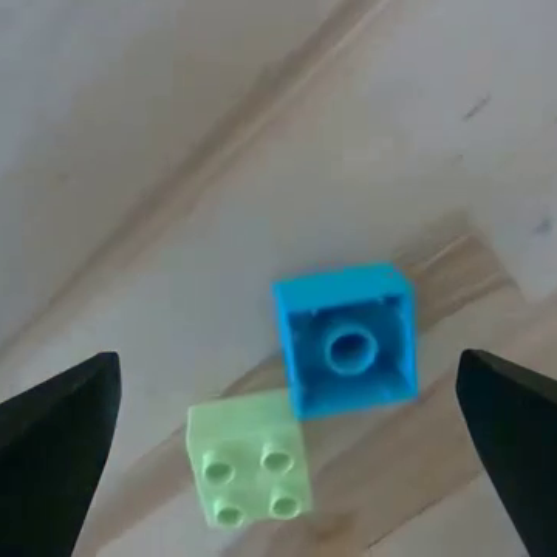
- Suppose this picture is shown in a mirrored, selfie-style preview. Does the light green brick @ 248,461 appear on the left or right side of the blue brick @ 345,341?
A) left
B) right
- B
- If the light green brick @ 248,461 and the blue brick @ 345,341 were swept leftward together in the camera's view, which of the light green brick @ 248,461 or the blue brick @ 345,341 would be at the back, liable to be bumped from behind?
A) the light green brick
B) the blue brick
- B
